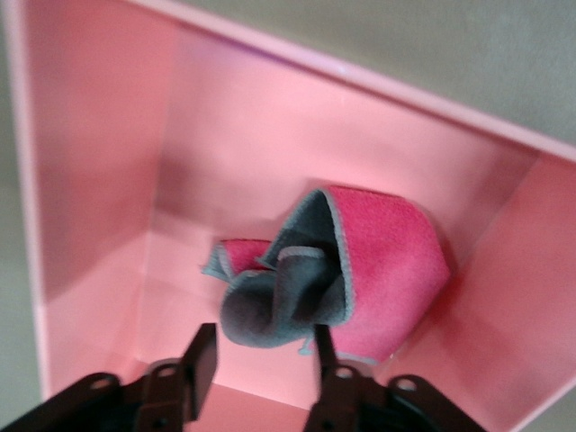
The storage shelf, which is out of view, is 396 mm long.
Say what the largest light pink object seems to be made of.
It seems to be made of plastic.
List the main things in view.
A bin, a crumpled cloth and two gripper fingers.
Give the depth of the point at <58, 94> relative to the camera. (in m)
0.124 m
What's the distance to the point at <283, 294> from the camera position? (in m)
0.215 m
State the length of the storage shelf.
396 mm
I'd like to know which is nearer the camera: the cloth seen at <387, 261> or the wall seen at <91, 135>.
the wall
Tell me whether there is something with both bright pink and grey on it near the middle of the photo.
Yes, something bright pink and grey is near the middle.
